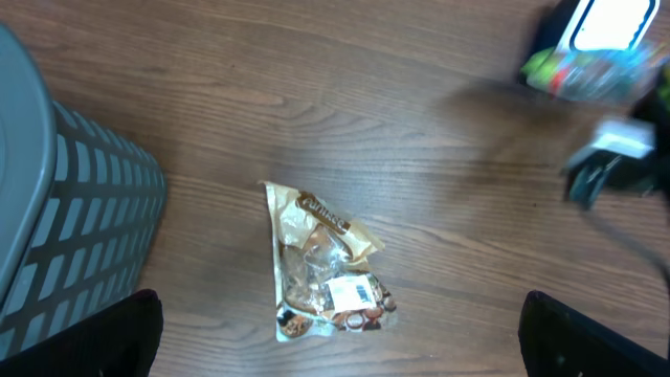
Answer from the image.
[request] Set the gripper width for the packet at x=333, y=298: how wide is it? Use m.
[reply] 0.123 m
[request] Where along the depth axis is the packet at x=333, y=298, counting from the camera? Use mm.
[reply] 421 mm
